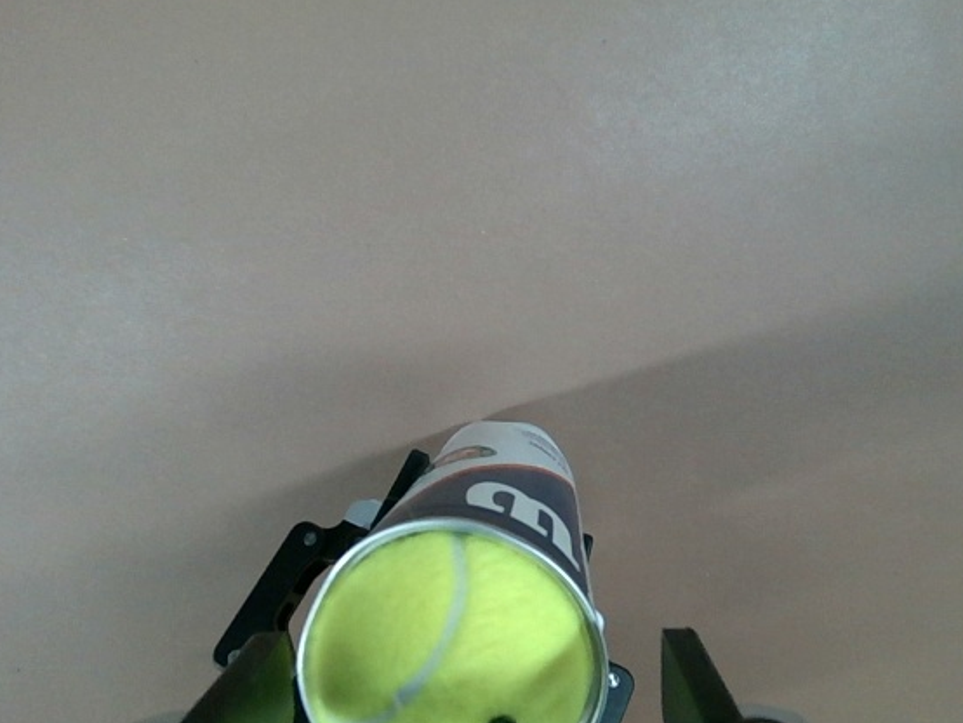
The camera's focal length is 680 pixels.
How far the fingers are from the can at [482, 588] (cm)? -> 2.4 cm away.
